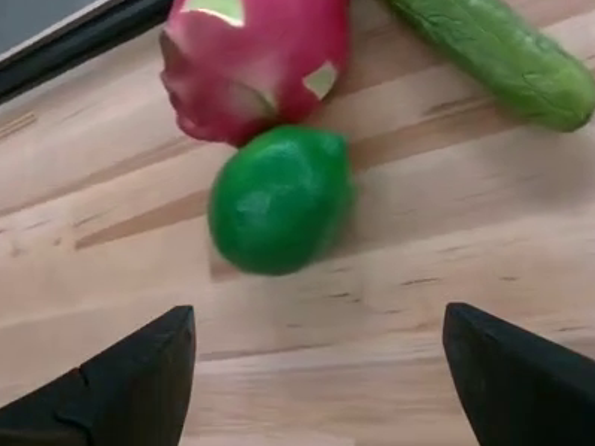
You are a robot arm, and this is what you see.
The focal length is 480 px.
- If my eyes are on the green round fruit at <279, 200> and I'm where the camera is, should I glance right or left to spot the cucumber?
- Right
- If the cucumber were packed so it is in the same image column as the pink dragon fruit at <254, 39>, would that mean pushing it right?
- No
